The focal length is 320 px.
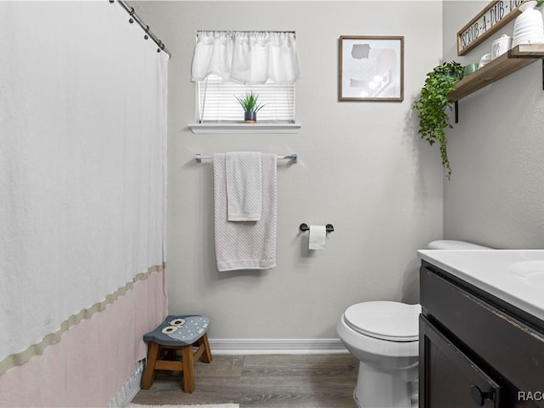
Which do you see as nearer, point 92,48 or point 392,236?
point 92,48

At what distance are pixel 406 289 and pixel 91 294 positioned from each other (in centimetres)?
173

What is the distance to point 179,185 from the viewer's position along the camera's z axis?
79.8 inches

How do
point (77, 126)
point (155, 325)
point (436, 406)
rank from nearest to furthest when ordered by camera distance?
point (436, 406), point (77, 126), point (155, 325)

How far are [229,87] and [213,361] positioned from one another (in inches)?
67.5

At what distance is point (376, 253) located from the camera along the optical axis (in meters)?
2.00

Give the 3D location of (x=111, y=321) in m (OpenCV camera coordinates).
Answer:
(-0.69, 0.50, 1.38)

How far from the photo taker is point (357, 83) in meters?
1.97

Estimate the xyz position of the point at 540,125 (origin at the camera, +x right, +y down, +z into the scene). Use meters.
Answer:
(1.06, -0.31, 1.21)

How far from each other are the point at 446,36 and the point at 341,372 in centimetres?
209

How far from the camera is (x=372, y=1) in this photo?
195cm

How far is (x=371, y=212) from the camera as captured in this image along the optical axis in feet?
6.53

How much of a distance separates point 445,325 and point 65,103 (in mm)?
1371

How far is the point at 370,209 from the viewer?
1.99m

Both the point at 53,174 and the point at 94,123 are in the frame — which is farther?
the point at 94,123

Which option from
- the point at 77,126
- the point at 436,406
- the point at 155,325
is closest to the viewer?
the point at 436,406

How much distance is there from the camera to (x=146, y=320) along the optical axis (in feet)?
5.70

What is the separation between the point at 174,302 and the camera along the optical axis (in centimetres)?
204

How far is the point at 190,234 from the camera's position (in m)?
2.03

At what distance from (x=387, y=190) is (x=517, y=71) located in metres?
0.88

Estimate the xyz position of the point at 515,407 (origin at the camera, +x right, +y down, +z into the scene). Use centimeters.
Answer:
(47, 39, 60)

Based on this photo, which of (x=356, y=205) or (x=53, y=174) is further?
(x=356, y=205)

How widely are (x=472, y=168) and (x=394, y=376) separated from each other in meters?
1.13
